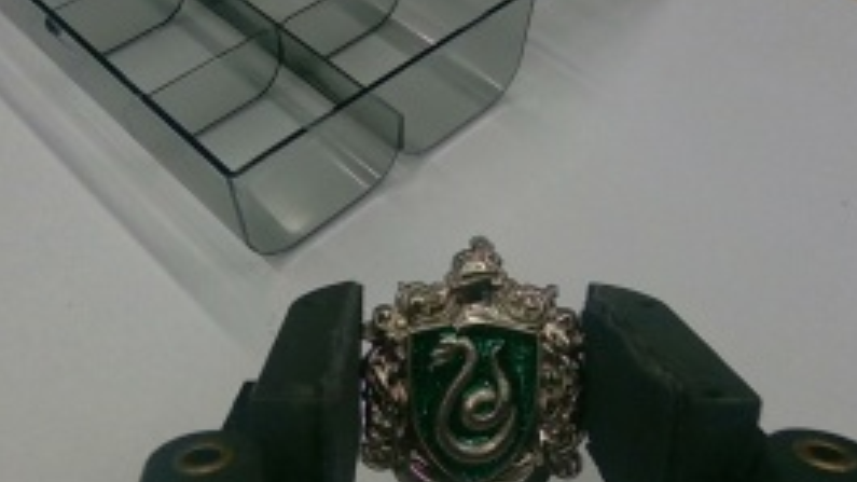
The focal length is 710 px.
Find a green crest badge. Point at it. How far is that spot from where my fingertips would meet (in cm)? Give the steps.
Where the fingertips would meet: pixel (468, 341), depth: about 11.2 cm
Green crest badge: pixel (473, 357), depth: about 8.5 cm
Ahead = object depth - fingertip depth = 8.5 - 11.2 = -2.7 cm
Right of the fingertips: about -0.1 cm
Down from the fingertips: about 0.0 cm
Total distance = sqrt(ahead^2 + right^2 + down^2) = sqrt((-2.7)^2 + (-0.1)^2 + 0.0^2) = 2.7 cm
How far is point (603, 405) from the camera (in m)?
0.09
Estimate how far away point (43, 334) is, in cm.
20.1
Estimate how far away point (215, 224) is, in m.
0.22
